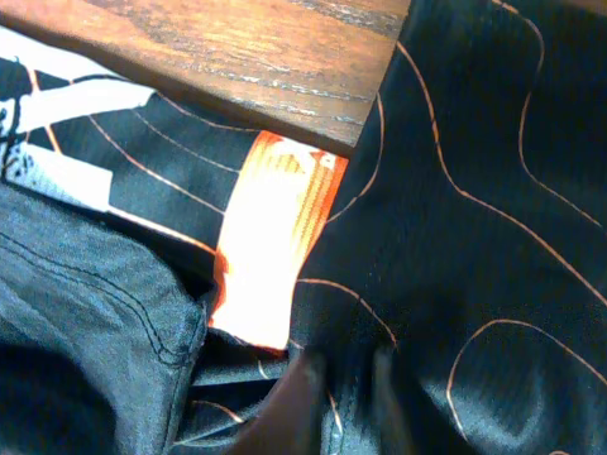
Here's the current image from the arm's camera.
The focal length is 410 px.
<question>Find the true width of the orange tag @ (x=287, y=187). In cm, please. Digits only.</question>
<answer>2.2</answer>
